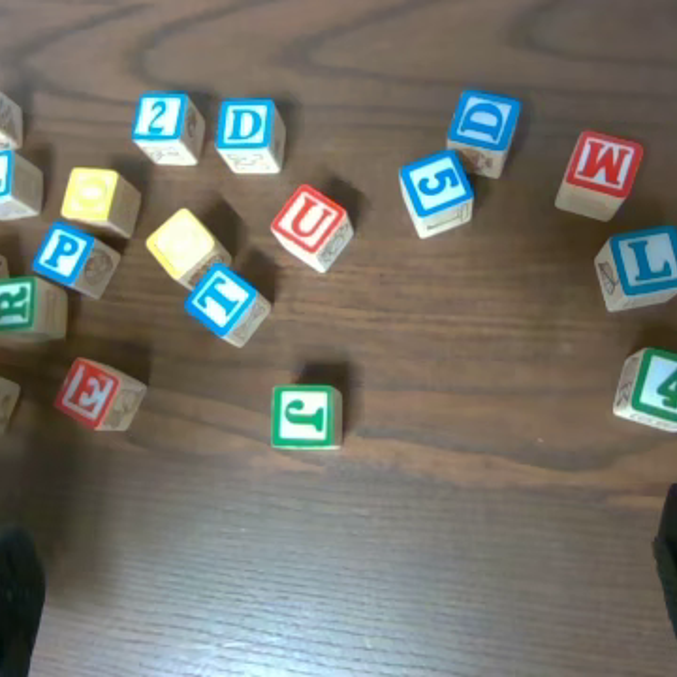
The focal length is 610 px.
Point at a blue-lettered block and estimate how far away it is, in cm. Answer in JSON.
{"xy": [642, 269], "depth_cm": 28.1}
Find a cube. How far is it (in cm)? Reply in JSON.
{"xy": [662, 395], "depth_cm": 26.9}
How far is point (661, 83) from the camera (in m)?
0.329
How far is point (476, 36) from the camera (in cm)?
35.4
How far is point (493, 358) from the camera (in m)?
0.315
